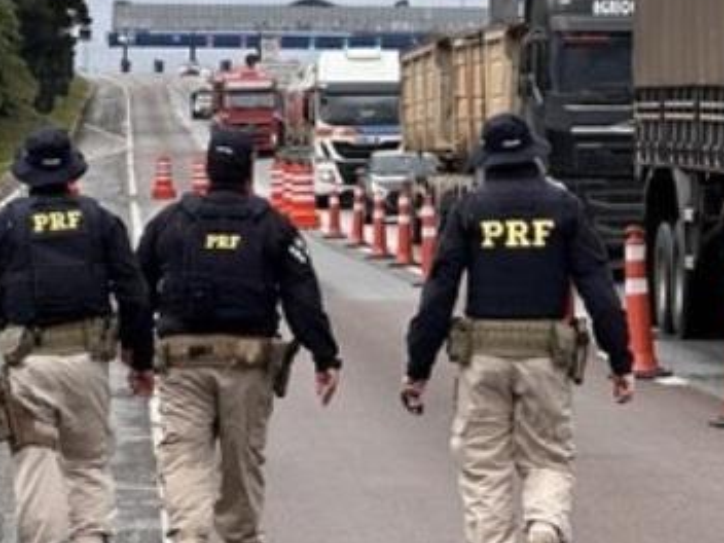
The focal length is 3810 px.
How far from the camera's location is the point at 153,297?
46.1 ft

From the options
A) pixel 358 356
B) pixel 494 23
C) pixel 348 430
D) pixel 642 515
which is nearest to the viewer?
pixel 642 515

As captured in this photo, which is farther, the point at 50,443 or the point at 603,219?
the point at 603,219

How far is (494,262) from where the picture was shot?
43.7 feet

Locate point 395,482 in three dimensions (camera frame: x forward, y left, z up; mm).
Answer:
(19094, -170, -1052)

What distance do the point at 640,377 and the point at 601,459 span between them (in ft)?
22.8

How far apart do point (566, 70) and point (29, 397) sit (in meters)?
29.2

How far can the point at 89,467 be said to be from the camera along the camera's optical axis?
44.3ft

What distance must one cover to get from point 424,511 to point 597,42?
83.3 feet

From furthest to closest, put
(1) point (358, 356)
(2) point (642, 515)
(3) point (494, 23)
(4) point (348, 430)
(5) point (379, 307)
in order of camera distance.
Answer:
(3) point (494, 23), (5) point (379, 307), (1) point (358, 356), (4) point (348, 430), (2) point (642, 515)

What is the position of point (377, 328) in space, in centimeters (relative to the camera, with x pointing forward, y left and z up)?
(3503, -14, -52)

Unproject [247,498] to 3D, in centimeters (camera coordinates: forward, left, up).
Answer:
(1417, 42, -84)

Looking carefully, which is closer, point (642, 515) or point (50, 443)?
point (50, 443)

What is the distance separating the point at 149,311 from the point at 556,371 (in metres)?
1.48

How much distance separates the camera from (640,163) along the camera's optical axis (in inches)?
1347

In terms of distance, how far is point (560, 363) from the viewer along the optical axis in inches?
524

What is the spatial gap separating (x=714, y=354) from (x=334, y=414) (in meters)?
6.65

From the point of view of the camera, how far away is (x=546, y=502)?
43.1 ft

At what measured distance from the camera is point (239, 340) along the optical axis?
13.9 metres

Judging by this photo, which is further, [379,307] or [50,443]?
[379,307]

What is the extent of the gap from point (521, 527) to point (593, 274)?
1507mm

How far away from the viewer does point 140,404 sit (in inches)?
981

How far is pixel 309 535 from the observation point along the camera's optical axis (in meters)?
16.4
